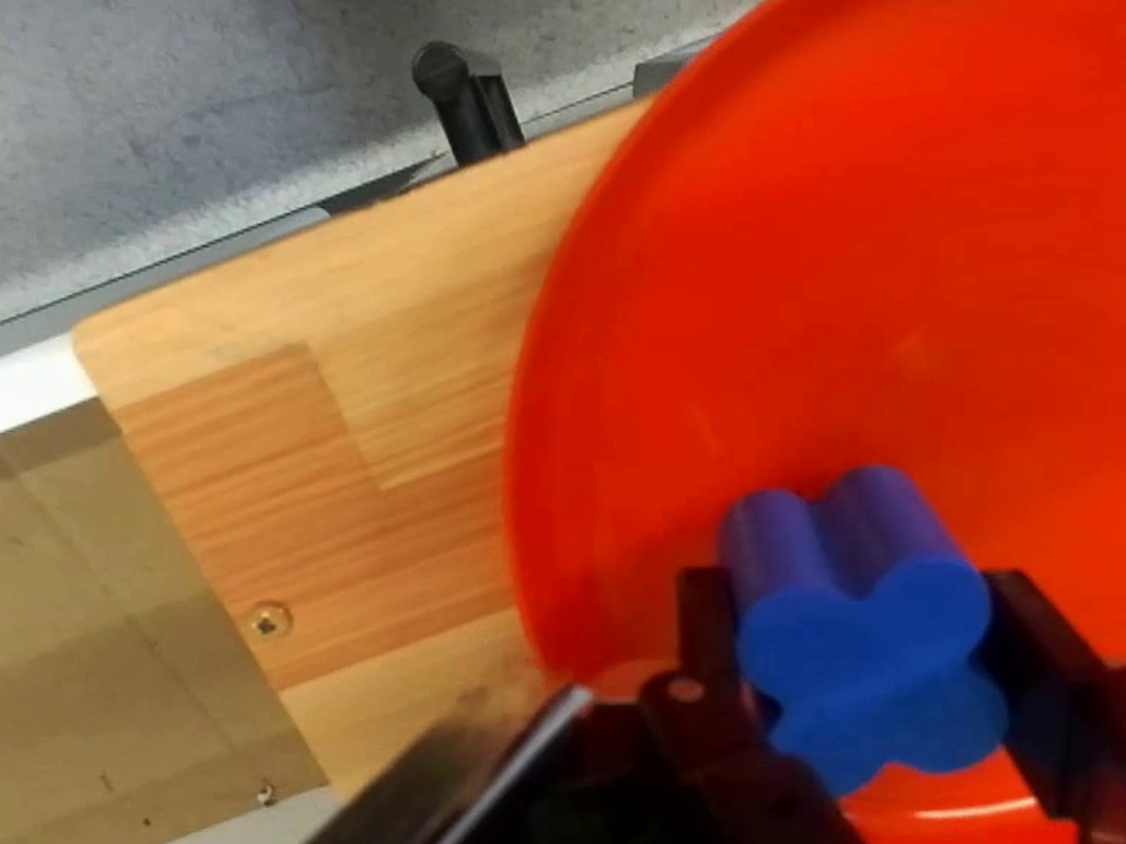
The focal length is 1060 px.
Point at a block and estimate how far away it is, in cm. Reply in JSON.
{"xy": [865, 643], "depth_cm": 15.2}
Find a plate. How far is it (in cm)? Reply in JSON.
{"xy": [1048, 325], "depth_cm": 18.5}
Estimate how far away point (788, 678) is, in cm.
15.3
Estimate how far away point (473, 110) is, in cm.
31.9
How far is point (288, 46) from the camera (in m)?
0.68
